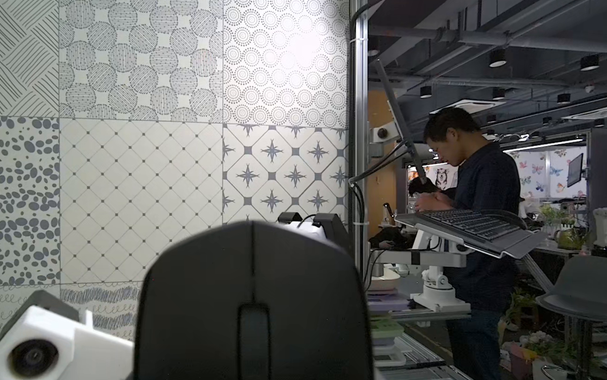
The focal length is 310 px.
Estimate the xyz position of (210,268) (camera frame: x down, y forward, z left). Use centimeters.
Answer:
(1.7, 7.1, 2.2)

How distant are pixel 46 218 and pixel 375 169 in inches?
28.39

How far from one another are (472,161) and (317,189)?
1063 millimetres

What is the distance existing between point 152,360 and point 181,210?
0.68 meters

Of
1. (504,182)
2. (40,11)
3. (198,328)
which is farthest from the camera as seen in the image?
(504,182)

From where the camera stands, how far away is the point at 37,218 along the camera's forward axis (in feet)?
1.98

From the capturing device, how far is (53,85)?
61.4cm

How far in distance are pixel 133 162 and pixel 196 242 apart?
2.288 ft

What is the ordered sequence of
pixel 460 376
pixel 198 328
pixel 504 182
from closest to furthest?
pixel 198 328 < pixel 460 376 < pixel 504 182

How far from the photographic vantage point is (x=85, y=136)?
24.90 inches

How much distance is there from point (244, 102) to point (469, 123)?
1.32 m

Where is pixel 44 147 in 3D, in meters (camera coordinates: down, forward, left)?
(-0.088, 0.608, 0.567)

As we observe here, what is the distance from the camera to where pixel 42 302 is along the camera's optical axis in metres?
0.15

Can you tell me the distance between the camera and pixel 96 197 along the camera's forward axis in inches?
25.13

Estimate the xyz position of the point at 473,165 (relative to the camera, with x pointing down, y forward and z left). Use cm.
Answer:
(-9.9, 154.9, -73.9)

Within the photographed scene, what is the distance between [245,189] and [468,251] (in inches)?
20.62

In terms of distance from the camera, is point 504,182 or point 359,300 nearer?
point 359,300

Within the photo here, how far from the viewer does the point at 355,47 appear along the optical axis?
810 millimetres

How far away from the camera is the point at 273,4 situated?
0.77 meters

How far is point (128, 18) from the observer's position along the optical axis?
662 millimetres

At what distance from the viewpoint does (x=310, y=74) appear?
31.40 inches

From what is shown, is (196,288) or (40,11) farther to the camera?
(40,11)

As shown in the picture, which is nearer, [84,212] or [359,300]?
[359,300]
